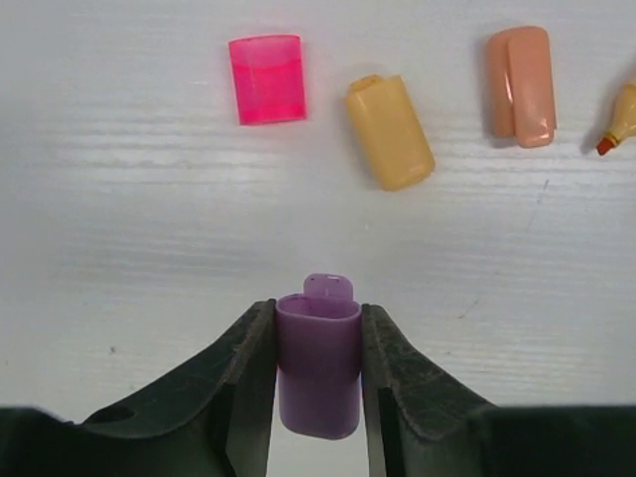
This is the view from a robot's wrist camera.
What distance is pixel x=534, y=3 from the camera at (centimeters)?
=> 20.3 cm
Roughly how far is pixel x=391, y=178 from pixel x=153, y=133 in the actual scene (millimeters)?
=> 95 mm
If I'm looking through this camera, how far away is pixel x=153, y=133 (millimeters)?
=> 212 mm
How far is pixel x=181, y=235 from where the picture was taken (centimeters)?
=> 21.8 cm
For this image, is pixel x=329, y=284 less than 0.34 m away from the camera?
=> yes
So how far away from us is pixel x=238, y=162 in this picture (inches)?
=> 8.4 in
